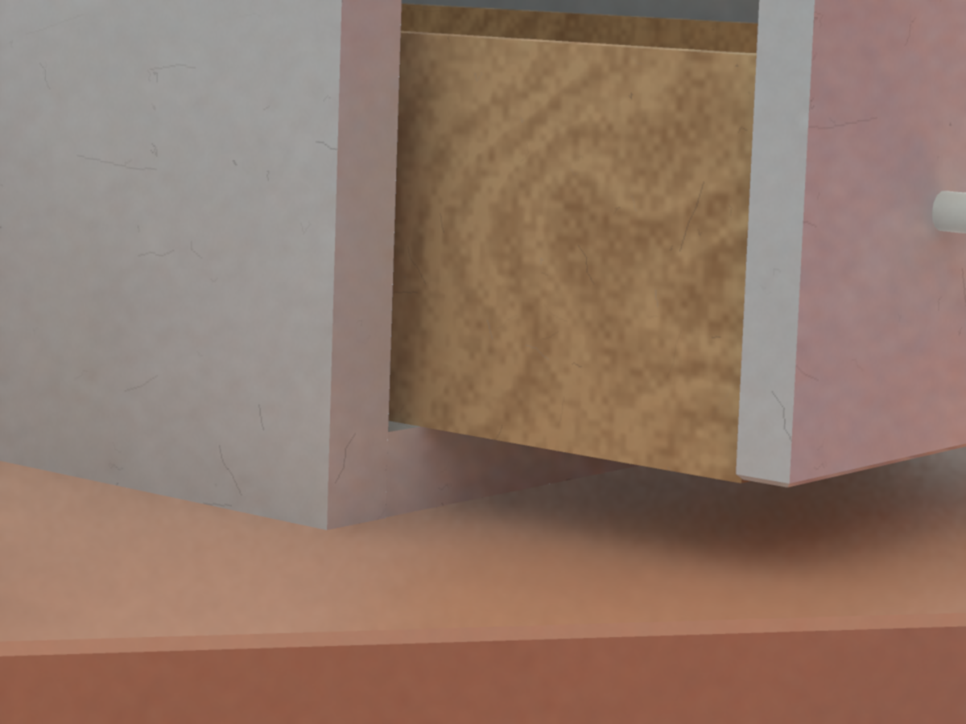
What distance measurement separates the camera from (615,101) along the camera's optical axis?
550 mm

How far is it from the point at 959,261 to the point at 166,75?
166 millimetres

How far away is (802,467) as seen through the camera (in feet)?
1.749

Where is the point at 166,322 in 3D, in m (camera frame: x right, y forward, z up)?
(-0.066, 0.593, 0.008)

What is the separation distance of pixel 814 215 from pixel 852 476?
0.135 metres

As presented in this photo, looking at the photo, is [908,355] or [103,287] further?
[103,287]

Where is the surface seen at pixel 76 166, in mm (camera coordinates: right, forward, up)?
(-87, 606, 42)

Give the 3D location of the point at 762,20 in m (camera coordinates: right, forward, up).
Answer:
(0.052, 0.525, 0.063)

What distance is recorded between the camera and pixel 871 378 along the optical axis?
549 millimetres

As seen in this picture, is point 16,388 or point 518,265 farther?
point 16,388

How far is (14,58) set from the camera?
61.5 cm

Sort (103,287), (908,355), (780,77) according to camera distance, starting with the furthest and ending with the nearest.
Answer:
(103,287), (908,355), (780,77)

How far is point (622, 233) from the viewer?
0.552 meters

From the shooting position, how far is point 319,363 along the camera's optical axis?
0.567 metres

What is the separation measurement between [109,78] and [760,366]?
6.19 inches

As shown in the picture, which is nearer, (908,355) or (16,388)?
(908,355)

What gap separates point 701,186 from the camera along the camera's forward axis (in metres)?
0.539

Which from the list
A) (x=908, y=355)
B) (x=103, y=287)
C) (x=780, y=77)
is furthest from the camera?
(x=103, y=287)

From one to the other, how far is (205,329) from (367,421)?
0.131 ft

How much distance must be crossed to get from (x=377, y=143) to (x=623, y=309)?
0.198ft

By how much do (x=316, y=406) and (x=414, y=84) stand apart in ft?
0.229

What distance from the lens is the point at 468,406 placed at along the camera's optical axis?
581 millimetres

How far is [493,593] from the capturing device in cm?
52.0
